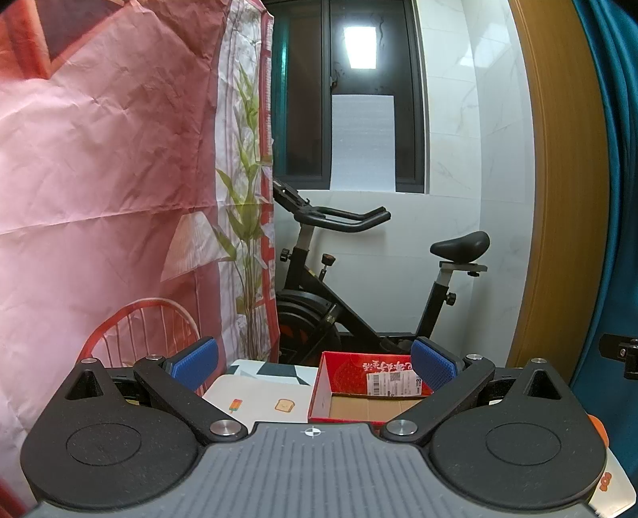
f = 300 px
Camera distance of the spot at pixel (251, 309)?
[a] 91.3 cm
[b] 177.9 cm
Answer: a
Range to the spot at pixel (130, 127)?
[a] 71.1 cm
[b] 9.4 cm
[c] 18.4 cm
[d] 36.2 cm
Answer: d
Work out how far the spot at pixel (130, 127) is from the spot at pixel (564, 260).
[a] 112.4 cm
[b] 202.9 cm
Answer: a
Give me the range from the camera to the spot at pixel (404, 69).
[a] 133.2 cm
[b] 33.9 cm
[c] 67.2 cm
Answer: a
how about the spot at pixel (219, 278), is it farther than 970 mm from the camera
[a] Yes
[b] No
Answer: b
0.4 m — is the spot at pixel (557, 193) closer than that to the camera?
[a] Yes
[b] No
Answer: b
